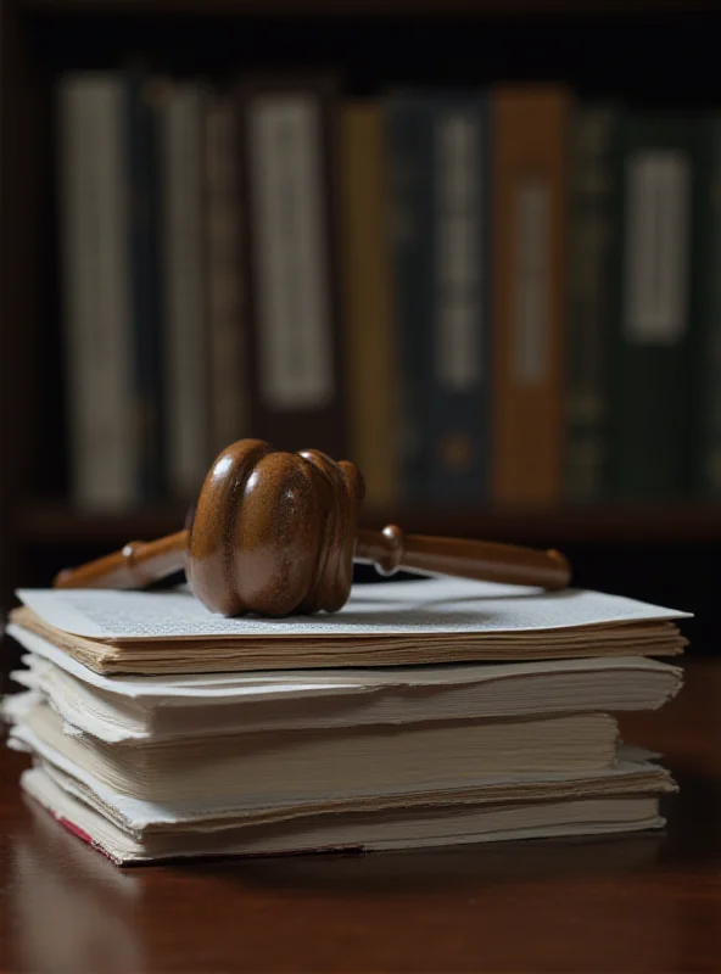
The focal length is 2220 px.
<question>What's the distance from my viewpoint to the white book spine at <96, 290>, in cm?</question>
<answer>Roughly 147.4 centimetres.</answer>
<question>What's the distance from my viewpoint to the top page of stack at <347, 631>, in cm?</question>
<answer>Roughly 73.8 centimetres.</answer>
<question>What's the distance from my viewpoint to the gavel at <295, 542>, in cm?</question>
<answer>Roughly 77.5 centimetres.</answer>
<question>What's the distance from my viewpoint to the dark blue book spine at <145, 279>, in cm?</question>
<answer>Roughly 147.4 centimetres.</answer>
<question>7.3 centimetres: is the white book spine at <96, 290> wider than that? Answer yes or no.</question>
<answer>No.</answer>
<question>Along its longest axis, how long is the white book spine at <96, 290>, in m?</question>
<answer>Roughly 0.286 metres.</answer>
